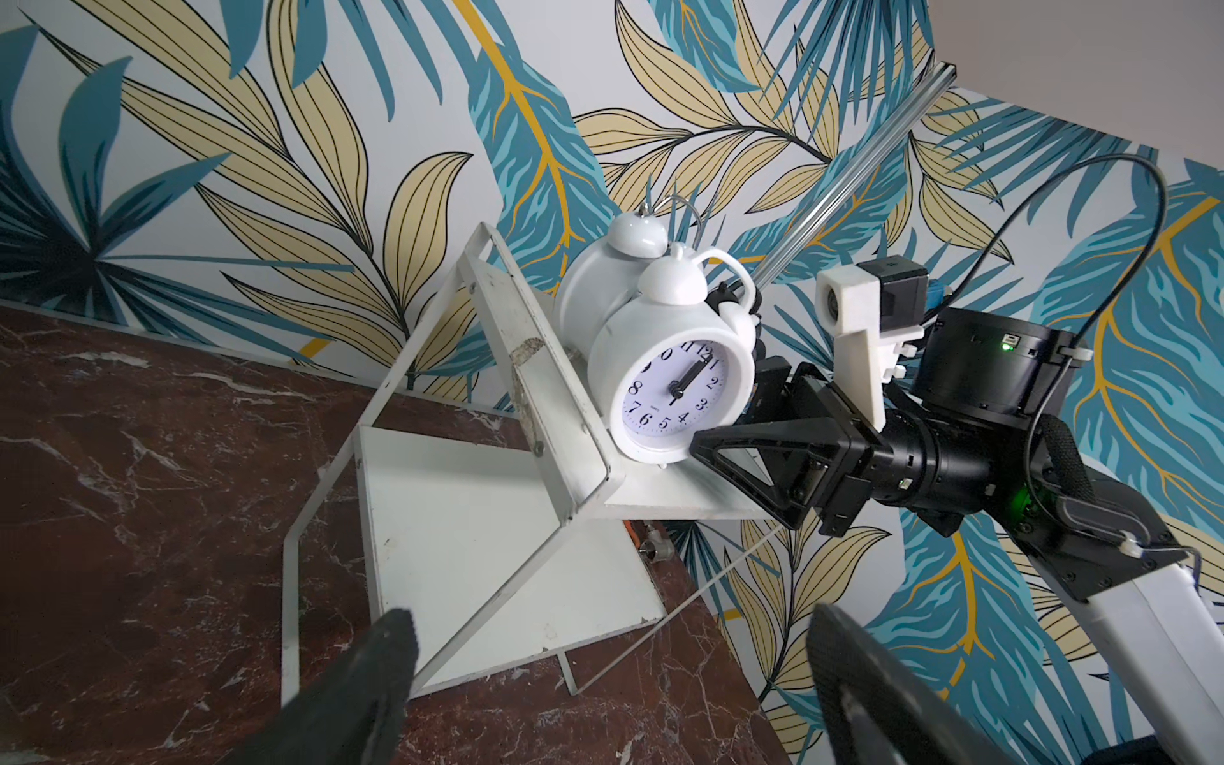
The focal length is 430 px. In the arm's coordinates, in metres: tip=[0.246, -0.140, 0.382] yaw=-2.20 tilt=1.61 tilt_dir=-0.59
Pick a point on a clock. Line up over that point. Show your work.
Clock: pixel (669, 364)
Where the gripper would land: below the image
Gap right in the image: about 0.024 m
Gap up in the image: about 0.150 m
Image right, in the arm's axes = (cos(yaw), sin(yaw)) = (cos(-2.20), sin(-2.20)) = (-0.589, -0.808)
Image up, in the arm's axes = (-sin(yaw), cos(yaw)) = (0.808, -0.589)
Move = gap right * image right + gap up * image up = 0.024 * (-0.589, -0.808) + 0.150 * (0.808, -0.589) = (0.107, -0.108) m
New position = tip + move = (0.246, -0.140) + (0.107, -0.108) = (0.353, -0.248) m
Length of the move = sqrt(0.107^2 + (-0.108)^2) = 0.152 m
Already lined up (within 0.02 m)? 0.152 >= 0.02, so no
